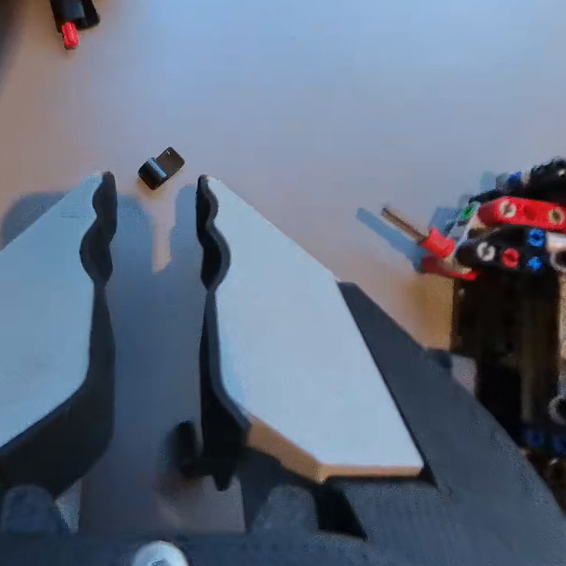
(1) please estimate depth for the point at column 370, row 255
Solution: That's 18.5 centimetres.
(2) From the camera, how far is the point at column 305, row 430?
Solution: It's roughly 7.3 centimetres from the lens.
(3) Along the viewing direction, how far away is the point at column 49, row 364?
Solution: 7.2 centimetres, roughly.
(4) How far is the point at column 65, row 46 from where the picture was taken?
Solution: 15.2 centimetres, roughly.
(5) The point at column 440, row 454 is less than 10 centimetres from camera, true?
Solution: Yes.
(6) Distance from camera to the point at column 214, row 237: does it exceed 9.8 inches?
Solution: No.
